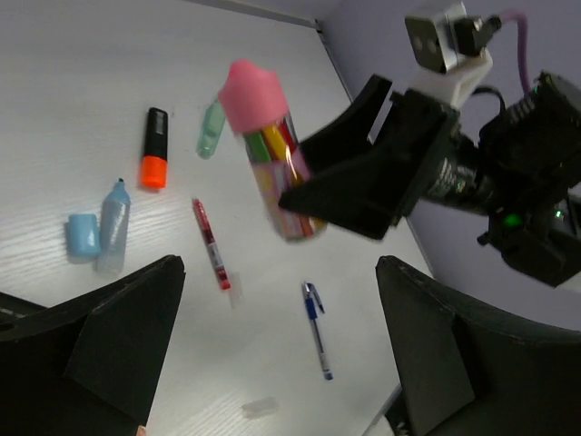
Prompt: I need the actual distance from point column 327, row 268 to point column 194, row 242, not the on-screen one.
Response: approximately 0.225 metres

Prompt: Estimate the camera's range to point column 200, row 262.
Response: approximately 0.413 metres

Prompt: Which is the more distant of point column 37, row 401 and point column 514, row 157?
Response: point column 514, row 157

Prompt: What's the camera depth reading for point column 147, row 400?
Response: approximately 0.113 metres

